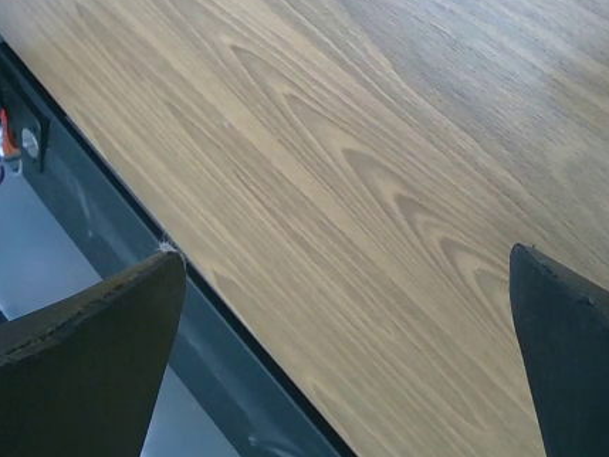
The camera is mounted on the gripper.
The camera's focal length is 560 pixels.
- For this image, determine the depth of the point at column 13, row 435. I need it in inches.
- roughly 3.3 in
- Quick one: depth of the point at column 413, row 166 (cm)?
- roughly 25.0 cm
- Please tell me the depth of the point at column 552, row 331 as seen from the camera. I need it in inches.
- roughly 4.4 in
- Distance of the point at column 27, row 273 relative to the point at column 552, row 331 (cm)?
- roughly 74.9 cm
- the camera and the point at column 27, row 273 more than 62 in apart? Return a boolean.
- false
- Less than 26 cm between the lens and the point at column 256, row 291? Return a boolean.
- false
